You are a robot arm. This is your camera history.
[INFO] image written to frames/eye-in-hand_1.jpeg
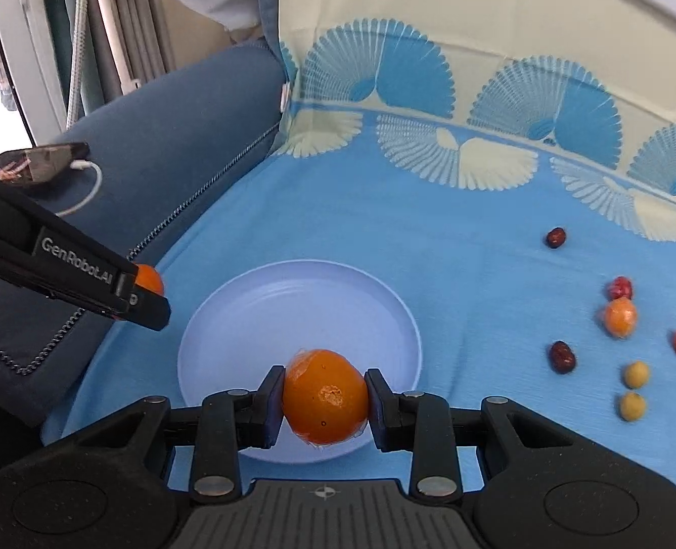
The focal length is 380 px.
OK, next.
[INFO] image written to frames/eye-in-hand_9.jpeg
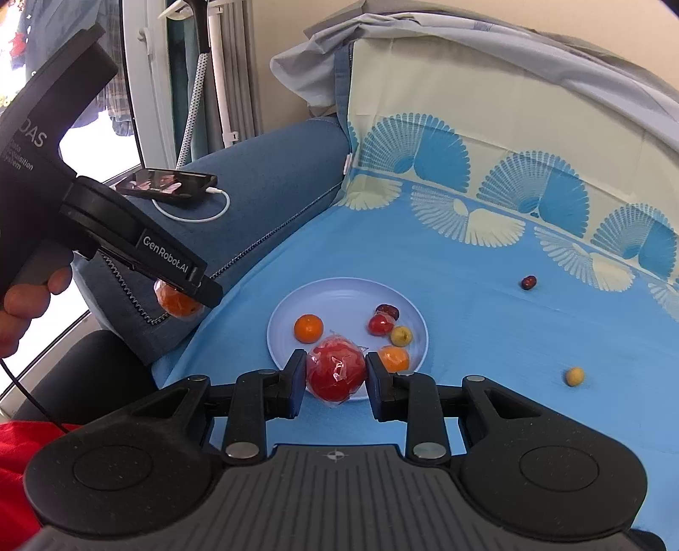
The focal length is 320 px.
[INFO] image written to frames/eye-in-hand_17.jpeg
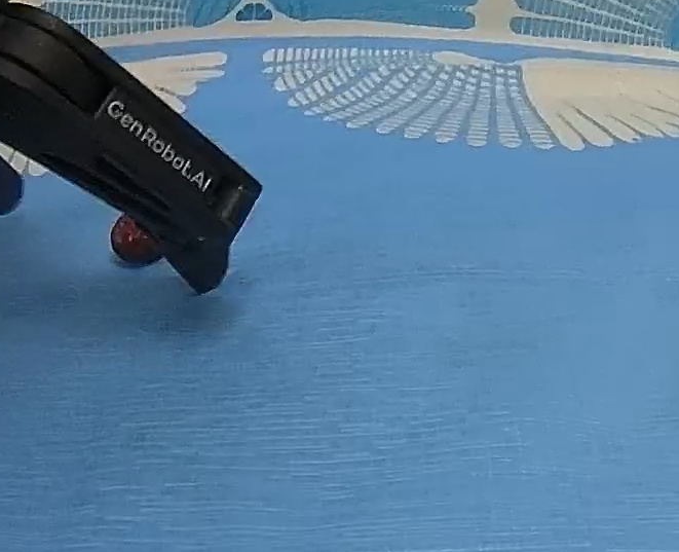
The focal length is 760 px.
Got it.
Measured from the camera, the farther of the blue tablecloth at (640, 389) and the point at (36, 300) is the point at (36, 300).
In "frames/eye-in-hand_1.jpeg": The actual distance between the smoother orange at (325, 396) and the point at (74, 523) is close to 8.7 cm.
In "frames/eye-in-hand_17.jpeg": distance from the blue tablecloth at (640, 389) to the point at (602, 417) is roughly 1.6 cm
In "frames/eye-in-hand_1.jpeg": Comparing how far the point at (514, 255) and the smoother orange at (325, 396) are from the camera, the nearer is the smoother orange at (325, 396).
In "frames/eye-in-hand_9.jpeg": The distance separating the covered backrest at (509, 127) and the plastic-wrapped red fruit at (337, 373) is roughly 66.9 cm.
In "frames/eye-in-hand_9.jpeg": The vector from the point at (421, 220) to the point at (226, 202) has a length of 39.5 cm.
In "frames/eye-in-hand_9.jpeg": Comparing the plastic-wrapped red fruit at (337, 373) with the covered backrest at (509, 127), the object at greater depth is the covered backrest.
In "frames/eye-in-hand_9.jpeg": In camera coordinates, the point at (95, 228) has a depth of 10.5 cm.
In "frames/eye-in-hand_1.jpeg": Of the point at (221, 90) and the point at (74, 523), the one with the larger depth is the point at (221, 90).
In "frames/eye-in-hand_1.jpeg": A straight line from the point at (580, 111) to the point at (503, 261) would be 33.6 cm long.
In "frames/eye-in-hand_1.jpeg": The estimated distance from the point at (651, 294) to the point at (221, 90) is 62.8 cm.
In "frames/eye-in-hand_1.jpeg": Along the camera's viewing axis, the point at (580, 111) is 47.4 cm out.
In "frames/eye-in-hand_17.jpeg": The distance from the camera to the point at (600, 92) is 38.8 cm.
